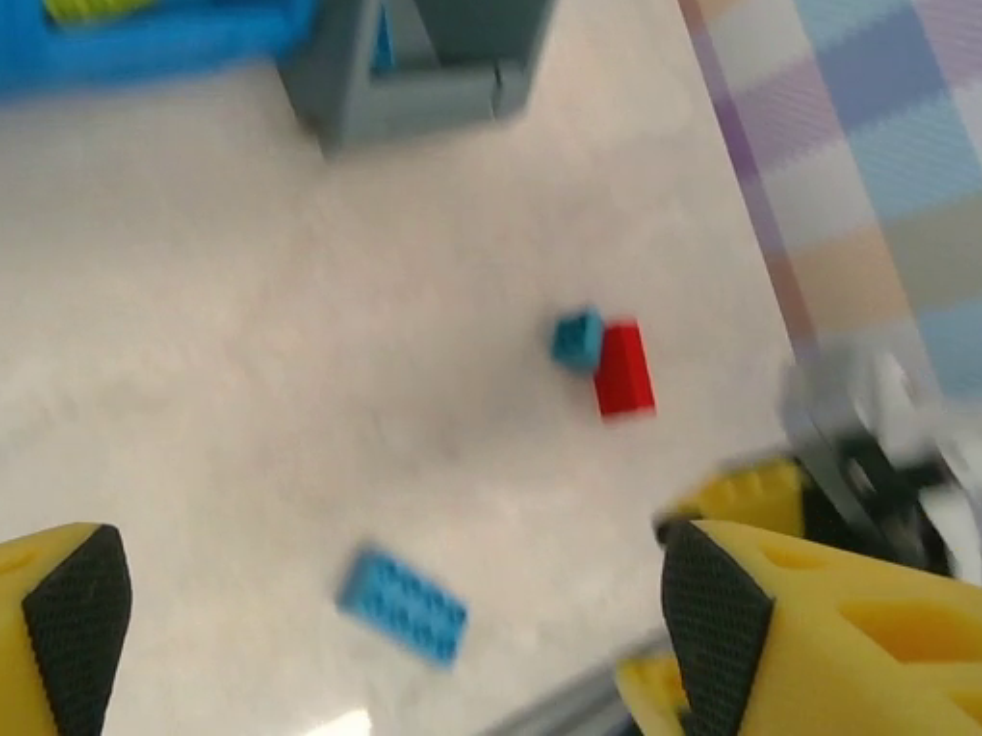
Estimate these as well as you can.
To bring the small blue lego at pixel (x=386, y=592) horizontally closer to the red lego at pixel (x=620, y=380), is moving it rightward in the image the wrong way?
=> No
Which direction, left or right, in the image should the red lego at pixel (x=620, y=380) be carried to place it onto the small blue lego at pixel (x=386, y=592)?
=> Left
